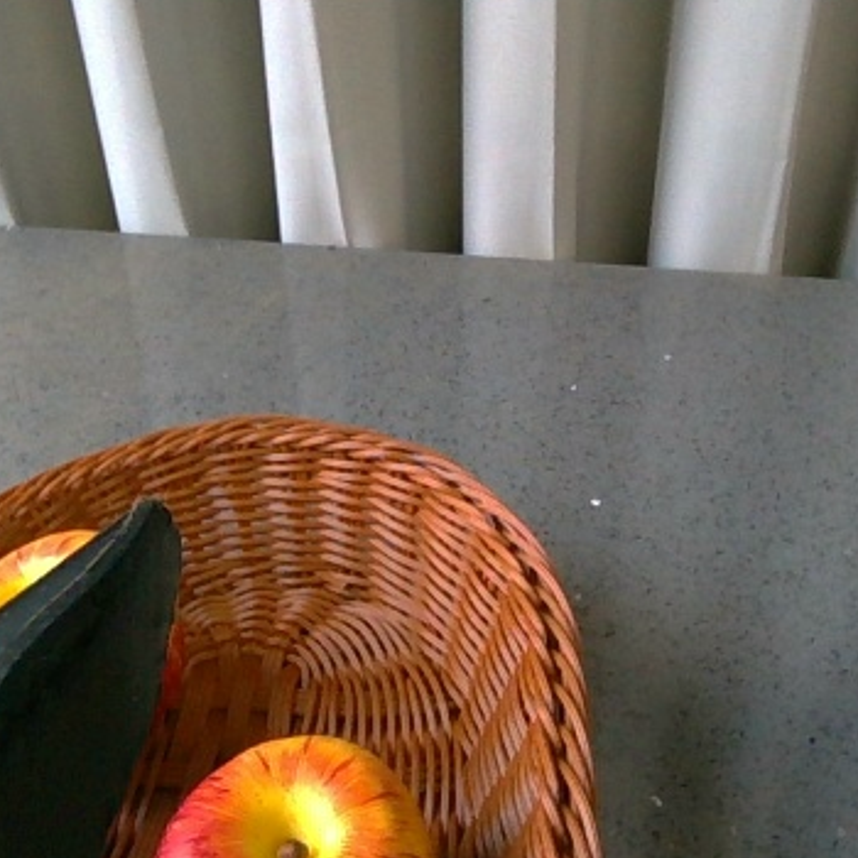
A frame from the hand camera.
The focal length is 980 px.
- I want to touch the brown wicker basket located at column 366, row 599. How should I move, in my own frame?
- left 5.3 cm; down 22.1 cm; forward 20.9 cm
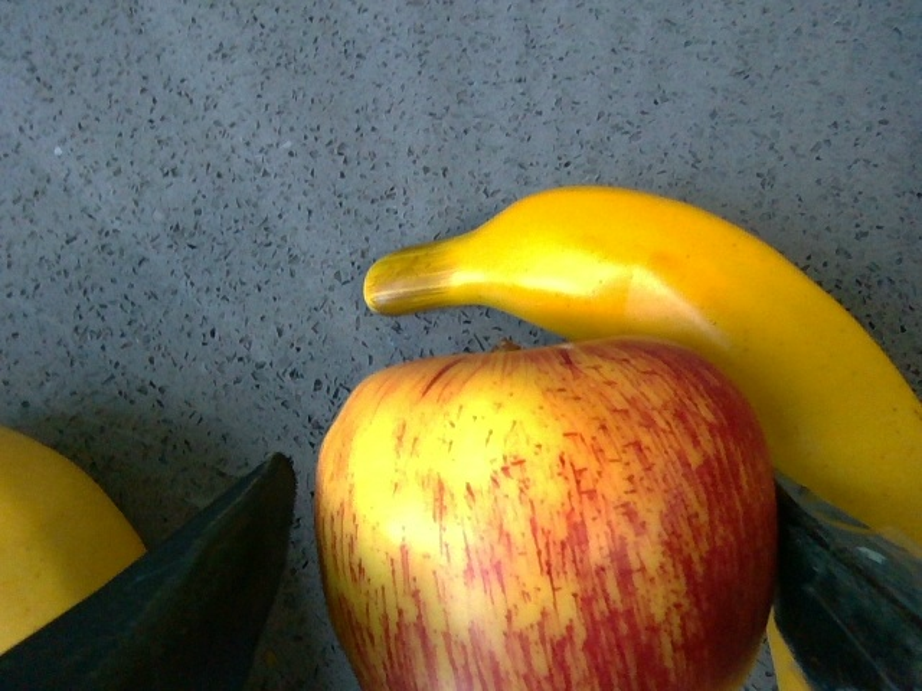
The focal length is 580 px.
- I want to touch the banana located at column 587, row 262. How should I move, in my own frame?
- right 1.9 cm; up 2.4 cm; forward 4.0 cm
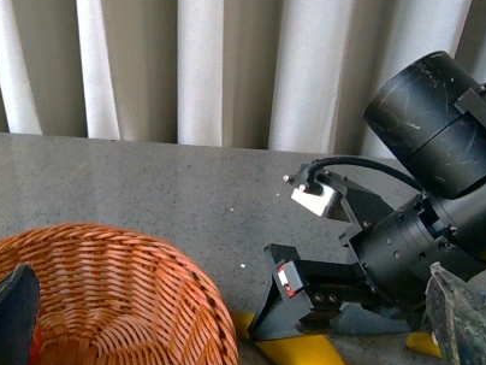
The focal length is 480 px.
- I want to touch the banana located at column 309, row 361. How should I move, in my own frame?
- right 7.8 cm; down 20.4 cm; forward 14.7 cm
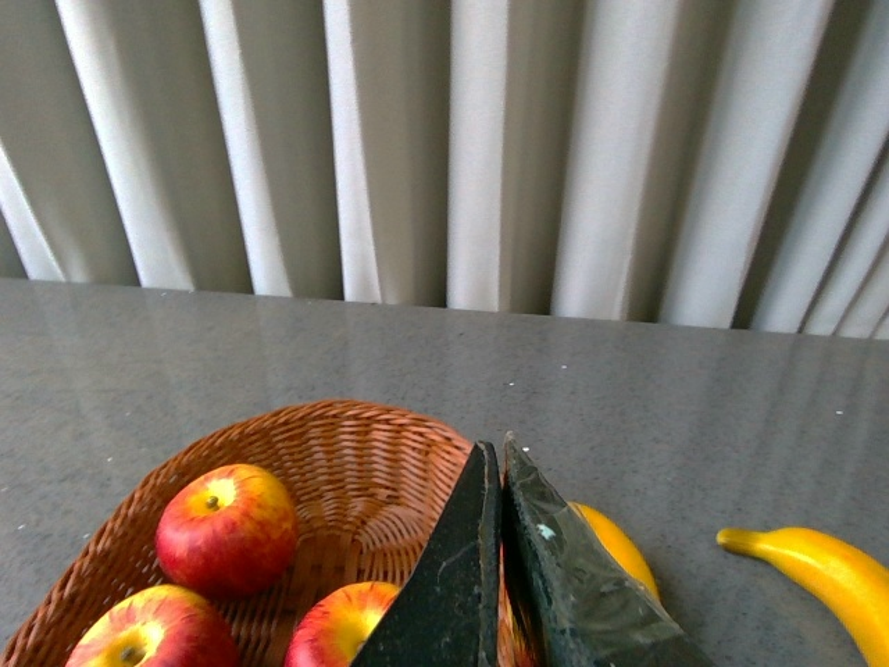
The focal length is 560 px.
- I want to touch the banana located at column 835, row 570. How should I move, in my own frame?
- right 23.0 cm; down 21.9 cm; forward 14.3 cm
